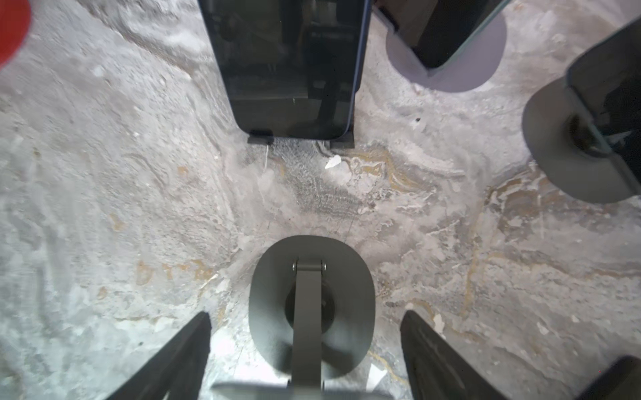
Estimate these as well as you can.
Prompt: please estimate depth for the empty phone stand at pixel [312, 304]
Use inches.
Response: It's 5.1 inches away.

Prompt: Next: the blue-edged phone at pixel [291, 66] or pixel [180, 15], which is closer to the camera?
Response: The blue-edged phone at pixel [291, 66] is closer.

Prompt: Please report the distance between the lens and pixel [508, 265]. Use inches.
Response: 5.5 inches or so.

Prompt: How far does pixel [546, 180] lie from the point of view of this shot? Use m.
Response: It's roughly 0.146 metres from the lens.

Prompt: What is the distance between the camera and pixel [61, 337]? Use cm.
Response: Close to 16.0 centimetres.

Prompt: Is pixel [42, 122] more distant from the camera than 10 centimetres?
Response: Yep

